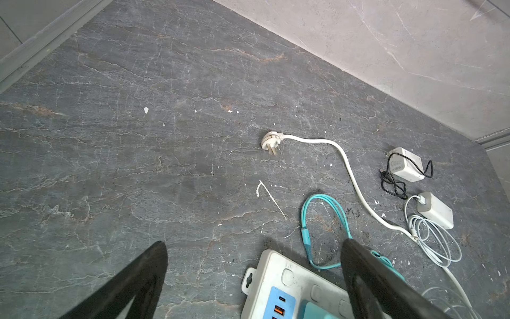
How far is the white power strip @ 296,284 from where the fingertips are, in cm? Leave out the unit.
16.4

